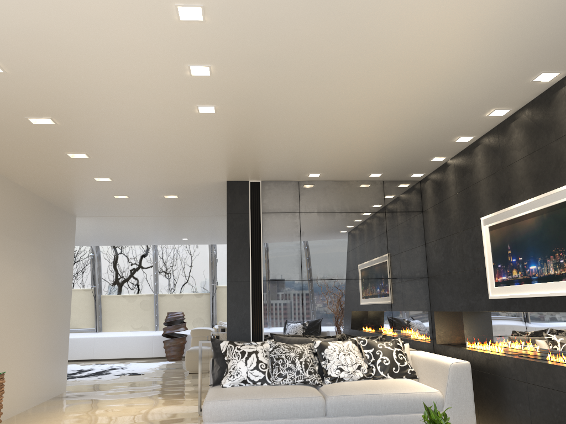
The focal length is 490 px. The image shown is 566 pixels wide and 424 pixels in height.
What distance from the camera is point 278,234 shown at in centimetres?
633

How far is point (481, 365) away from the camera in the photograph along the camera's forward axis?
16.3ft

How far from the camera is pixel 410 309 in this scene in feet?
20.6

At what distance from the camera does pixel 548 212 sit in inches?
153

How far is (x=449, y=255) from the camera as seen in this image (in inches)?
226

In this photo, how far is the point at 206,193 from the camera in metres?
7.07

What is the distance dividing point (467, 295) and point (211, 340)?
2.89 meters

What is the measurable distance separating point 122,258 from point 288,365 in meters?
9.46

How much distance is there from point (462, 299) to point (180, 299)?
9.73 m

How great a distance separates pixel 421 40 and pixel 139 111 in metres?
2.33

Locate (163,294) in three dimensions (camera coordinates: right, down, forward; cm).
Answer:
(-333, 230, 1362)

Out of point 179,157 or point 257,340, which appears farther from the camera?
point 257,340

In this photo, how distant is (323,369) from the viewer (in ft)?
17.5

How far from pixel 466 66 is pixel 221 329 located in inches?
253

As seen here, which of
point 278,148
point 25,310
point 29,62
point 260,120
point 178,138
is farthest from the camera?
point 25,310

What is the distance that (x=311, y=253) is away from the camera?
6319mm

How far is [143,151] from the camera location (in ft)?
16.9

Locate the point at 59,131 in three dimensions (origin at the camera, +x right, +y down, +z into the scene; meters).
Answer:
(-2.07, -0.75, 4.54)

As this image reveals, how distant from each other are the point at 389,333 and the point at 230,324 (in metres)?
2.01

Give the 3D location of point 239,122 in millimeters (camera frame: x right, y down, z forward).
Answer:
(-398, -808, 4437)

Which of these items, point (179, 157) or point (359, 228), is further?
point (359, 228)

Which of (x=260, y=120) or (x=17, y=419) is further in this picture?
(x=17, y=419)

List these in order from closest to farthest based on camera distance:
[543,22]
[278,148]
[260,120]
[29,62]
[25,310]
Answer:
[543,22] < [29,62] < [260,120] < [278,148] < [25,310]
